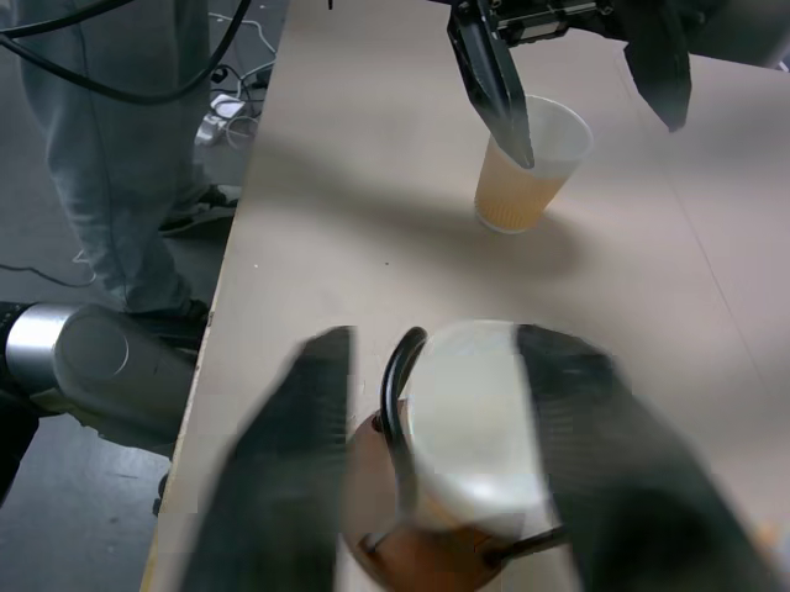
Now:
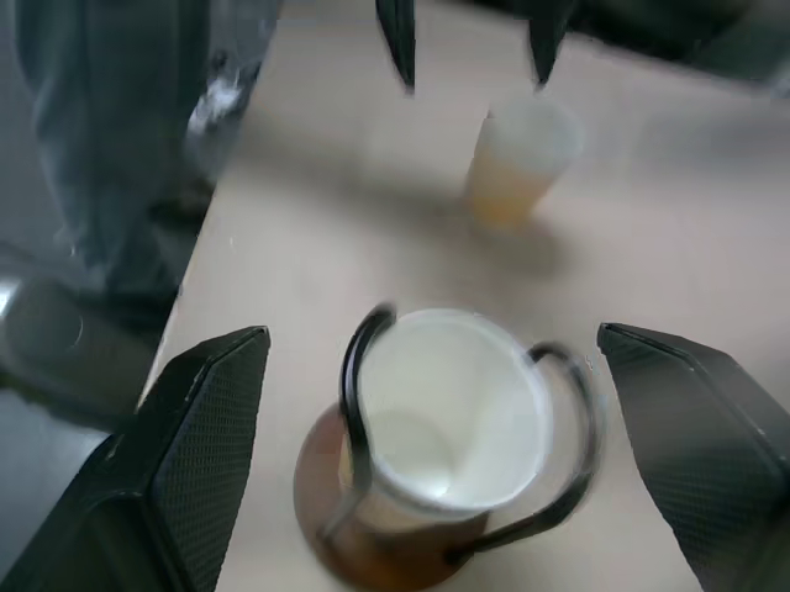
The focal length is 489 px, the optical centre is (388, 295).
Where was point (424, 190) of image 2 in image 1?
[435, 200]
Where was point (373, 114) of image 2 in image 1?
[380, 127]
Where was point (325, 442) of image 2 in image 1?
[361, 456]
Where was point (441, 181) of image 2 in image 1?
[451, 189]
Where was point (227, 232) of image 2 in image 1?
[250, 257]
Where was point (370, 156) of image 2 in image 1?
[381, 169]
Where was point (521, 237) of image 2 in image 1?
[534, 239]
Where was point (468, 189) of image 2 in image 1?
[479, 195]
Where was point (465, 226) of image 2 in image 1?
[479, 232]
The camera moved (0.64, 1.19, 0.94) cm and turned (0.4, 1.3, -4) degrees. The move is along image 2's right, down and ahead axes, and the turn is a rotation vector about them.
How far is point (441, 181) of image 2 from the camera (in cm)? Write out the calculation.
In image 1: (451, 189)
Lens distortion: small
With the camera's turn undone = (451, 189) rotated by (-0.4, -1.3, 4) degrees = (447, 197)
Shift in y = 197 - 181 = 16 px
Pixels from centre = 197 - 295 = -98 px
Depth = (focal length * move down - pixels from centre * move ahead) / shift = (489 * 1.19 - (-98) * 0.94) / 16 = (581.91 - (-92.12)) / 16 = 674.03 / 16 = 42.1 cm
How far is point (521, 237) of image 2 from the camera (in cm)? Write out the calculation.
In image 1: (534, 239)
Lens distortion: small
With the camera's turn undone = (534, 239) rotated by (-0.4, -1.3, 4) degrees = (525, 253)
Shift in y = 253 - 237 = 16 px
Pixels from centre = 253 - 295 = -42 px
Depth = (focal length * move down - pixels from centre * move ahead) / shift = (489 * 1.19 - (-42) * 0.94) / 16 = (581.91 - (-39.48)) / 16 = 621.39 / 16 = 38.8 cm
